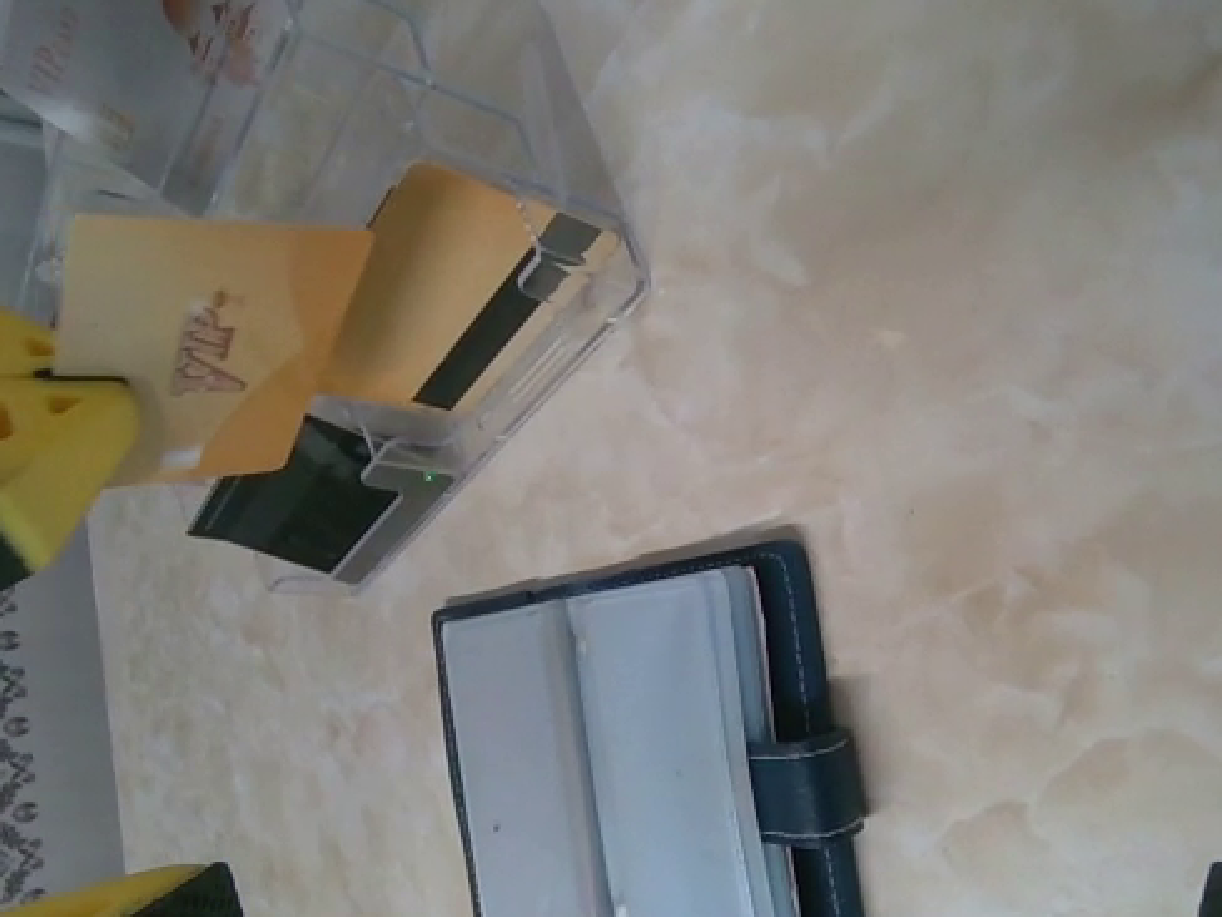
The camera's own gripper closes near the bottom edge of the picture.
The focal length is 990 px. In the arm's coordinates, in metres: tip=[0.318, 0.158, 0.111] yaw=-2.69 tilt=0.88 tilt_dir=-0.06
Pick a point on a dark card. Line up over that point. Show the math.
Dark card: at (291, 519)
Spot straight below the gripper: (1158, 729)
Error right in the image ≈ -0.270 m
Error up in the image ≈ 0.029 m
Image right, in the arm's axes = (cos(yaw), sin(yaw)) = (cos(-2.69), sin(-2.69)) = (-0.900, -0.436)
Image up, in the arm's axes = (-sin(yaw), cos(yaw)) = (0.436, -0.900)
Move = error right * image right + error up * image up = -0.270 * (-0.900, -0.436) + 0.029 * (0.436, -0.900) = (0.256, 0.092) m
Goal = tip + move = (0.318, 0.158) + (0.256, 0.092) = (0.574, 0.250) m
Distance to move = sqrt(0.256^2 + 0.092^2) = 0.272 m
Lined up before moving (within 0.02 m)? 0.272 >= 0.02, so no
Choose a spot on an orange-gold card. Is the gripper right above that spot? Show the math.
Orange-gold card: at (216, 344)
Spot straight below the gripper: (1158, 729)
Error right in the image ≈ -0.158 m
Error up in the image ≈ 0.070 m
Image right, in the arm's axes = (cos(yaw), sin(yaw)) = (cos(-2.69), sin(-2.69)) = (-0.900, -0.436)
Image up, in the arm's axes = (-sin(yaw), cos(yaw)) = (0.436, -0.900)
Move = error right * image right + error up * image up = -0.158 * (-0.900, -0.436) + 0.070 * (0.436, -0.900) = (0.173, 0.006) m
Goal = tip + move = (0.318, 0.158) + (0.173, 0.006) = (0.491, 0.164) m
Distance to move = sqrt(0.173^2 + 0.006^2) = 0.173 m
Lined up (within 0.02 m)? 0.173 >= 0.02, so no
